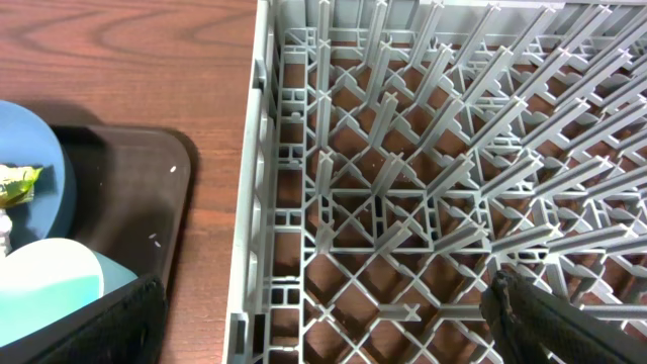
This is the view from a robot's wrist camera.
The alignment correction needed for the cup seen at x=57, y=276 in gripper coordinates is 7 in left and 3 in down.
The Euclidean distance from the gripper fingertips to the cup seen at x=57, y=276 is 9 in.
